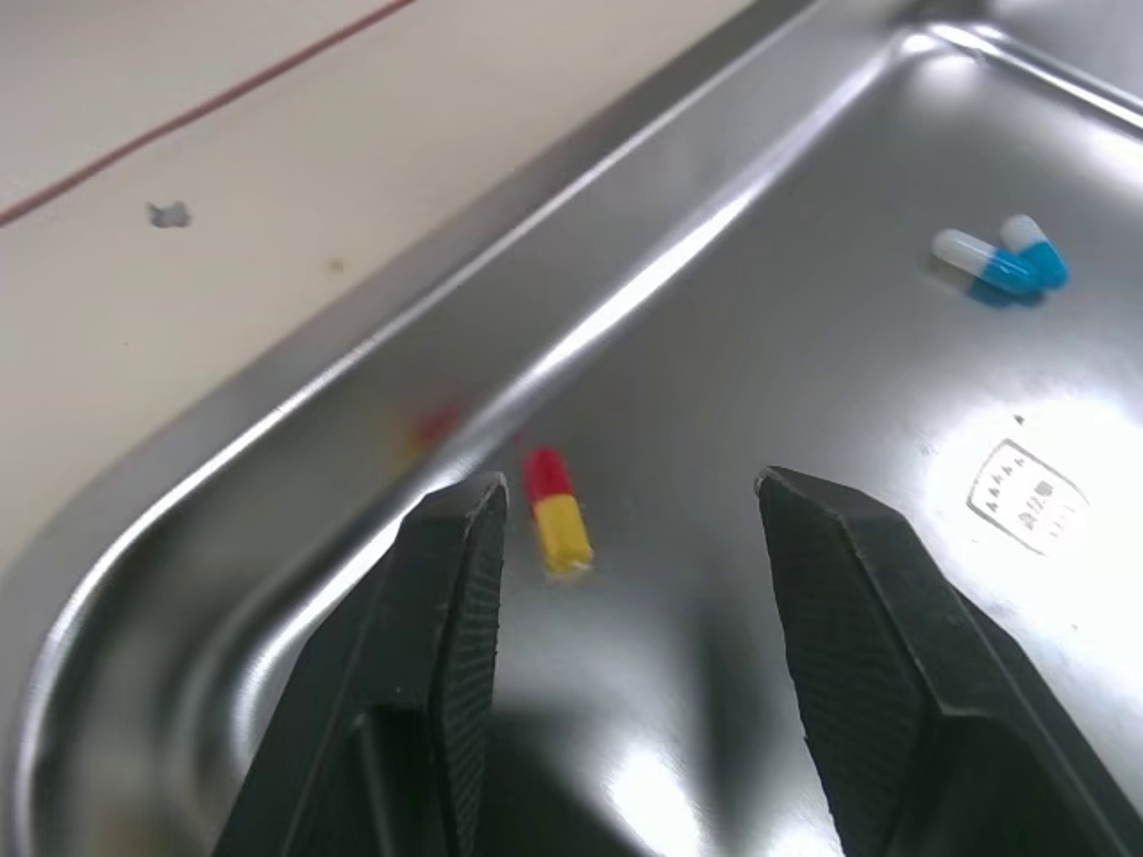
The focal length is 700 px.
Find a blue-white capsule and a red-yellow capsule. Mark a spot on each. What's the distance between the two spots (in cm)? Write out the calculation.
Blue-white capsule: pixel (1002, 268), depth ~ 15.0 cm
Red-yellow capsule: pixel (561, 531), depth ~ 11.7 cm
Gap in the image plane ~ 10.8 cm
Depth gap = 15.0 - 11.7 = 3.3 cm
Straight-line distance = sqrt(gap in the image plane**2 + depth gap**2) = sqrt(10.8**2 + 3.3**2) = 11.3 cm
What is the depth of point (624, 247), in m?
0.146
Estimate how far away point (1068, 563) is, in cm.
12.2
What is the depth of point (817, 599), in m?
0.077
